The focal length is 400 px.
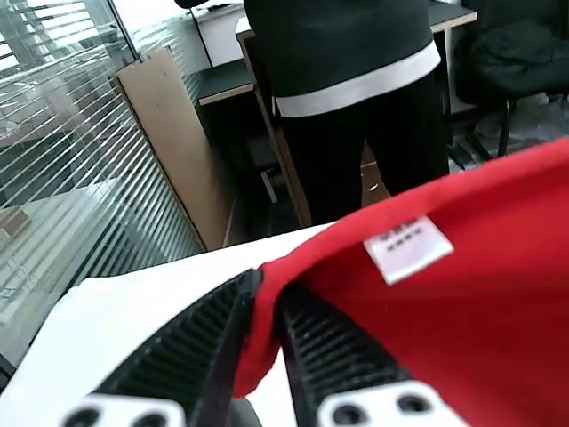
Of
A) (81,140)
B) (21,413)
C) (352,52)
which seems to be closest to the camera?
(21,413)

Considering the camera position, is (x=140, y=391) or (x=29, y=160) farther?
(x=29, y=160)

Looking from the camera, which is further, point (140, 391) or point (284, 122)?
point (284, 122)

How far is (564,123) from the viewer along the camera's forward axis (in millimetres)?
1985

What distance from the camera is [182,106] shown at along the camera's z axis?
1656mm

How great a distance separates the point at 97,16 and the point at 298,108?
2.574 feet

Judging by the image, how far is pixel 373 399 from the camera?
74 millimetres

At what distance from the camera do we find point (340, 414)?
0.241 ft

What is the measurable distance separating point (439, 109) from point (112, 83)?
931mm

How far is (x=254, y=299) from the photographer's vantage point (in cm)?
11.9

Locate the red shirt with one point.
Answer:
[462, 320]

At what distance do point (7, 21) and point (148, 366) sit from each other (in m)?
1.021

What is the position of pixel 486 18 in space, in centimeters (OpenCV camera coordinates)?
(83.0, -80.3, 164.7)

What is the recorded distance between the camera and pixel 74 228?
0.916 meters

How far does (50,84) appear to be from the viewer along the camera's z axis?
36.96 inches

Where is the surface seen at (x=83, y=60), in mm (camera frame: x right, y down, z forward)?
(-540, -415, 1084)

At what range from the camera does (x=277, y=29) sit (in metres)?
0.747

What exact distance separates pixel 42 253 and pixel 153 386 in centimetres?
85.0
